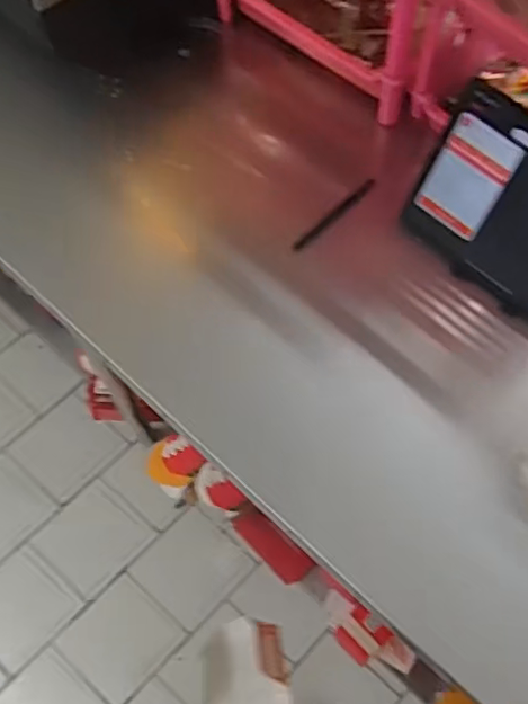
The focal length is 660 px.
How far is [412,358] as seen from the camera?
73.0 centimetres

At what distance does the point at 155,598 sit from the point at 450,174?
1.095m

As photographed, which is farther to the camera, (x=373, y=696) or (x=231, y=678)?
(x=373, y=696)

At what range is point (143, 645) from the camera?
1.382 m

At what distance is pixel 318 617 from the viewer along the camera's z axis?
132.3 centimetres

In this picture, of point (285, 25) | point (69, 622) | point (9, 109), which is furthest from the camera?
point (69, 622)

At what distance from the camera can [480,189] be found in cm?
71.0

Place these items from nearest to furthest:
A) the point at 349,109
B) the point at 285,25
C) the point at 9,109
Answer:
the point at 285,25 < the point at 349,109 < the point at 9,109

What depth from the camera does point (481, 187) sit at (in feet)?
2.328

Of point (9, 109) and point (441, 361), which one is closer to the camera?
point (441, 361)

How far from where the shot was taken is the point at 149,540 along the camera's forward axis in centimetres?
145.8

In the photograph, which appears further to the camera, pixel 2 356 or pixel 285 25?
pixel 2 356

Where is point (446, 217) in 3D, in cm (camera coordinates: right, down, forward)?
(20.3, -14.6, 74.3)

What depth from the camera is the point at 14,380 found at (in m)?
1.651

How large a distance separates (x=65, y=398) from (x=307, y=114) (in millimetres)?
910

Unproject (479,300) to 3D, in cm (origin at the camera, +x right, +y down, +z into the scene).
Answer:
(24.6, -5.8, 75.1)

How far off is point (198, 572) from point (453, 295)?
3.111ft

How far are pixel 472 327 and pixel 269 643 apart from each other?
0.436m

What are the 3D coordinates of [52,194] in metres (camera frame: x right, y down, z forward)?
(-0.364, -0.268, 1.258)

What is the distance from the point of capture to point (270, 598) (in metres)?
1.369

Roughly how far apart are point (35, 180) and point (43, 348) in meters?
0.530

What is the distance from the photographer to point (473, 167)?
0.711 meters

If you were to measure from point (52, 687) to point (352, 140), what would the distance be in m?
1.215
